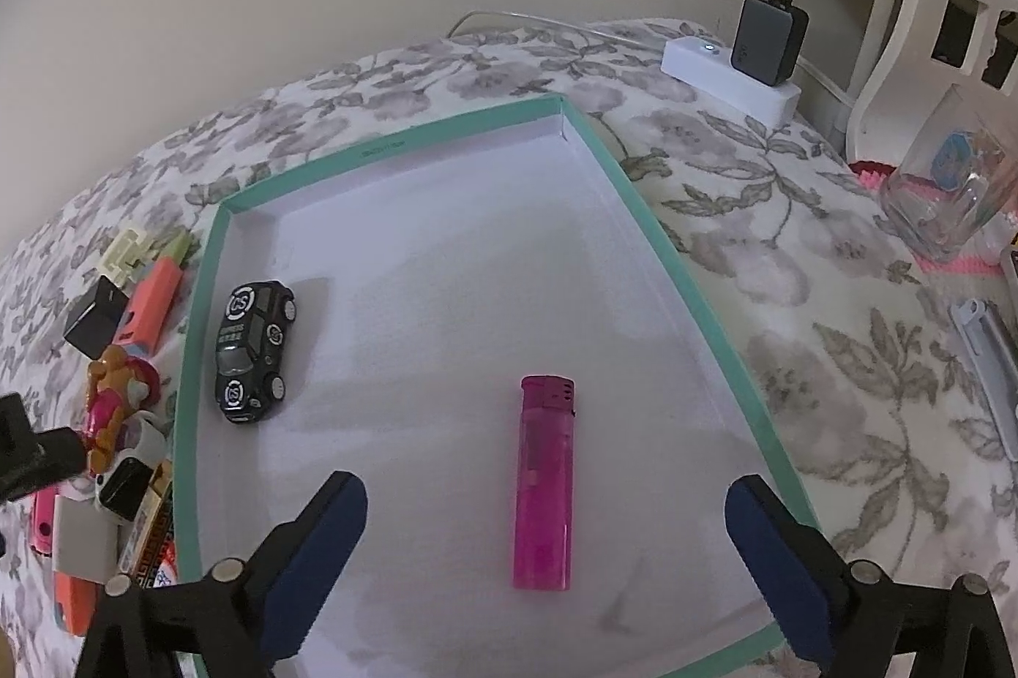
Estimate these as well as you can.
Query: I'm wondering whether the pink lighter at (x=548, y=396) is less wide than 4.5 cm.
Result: Yes
